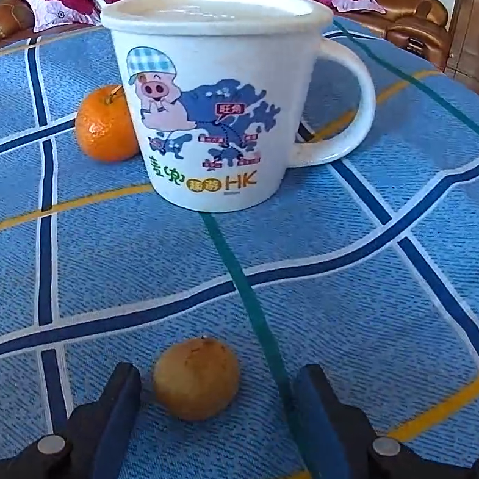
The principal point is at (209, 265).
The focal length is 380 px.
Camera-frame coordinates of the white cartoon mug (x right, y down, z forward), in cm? (0.3, -6.6, 13.0)
